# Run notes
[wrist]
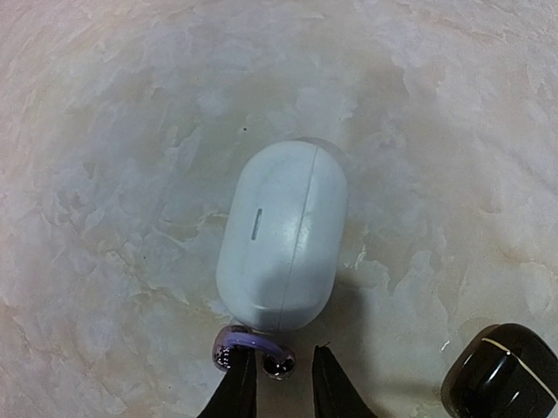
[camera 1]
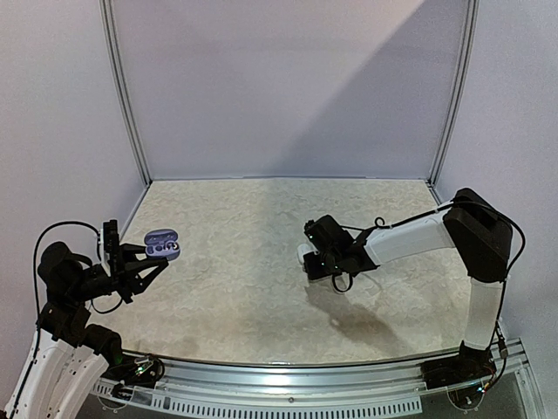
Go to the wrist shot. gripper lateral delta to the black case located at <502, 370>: Right: 77 millimetres
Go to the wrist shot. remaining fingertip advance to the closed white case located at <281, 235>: 15 millimetres
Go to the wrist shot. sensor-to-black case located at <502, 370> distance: 74 millimetres
